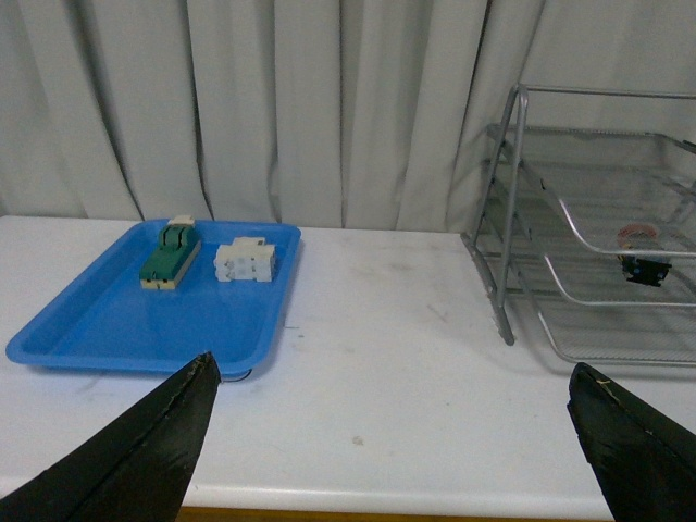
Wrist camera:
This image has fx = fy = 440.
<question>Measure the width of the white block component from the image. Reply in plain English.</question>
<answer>The white block component has a width of 8.0 centimetres.</answer>
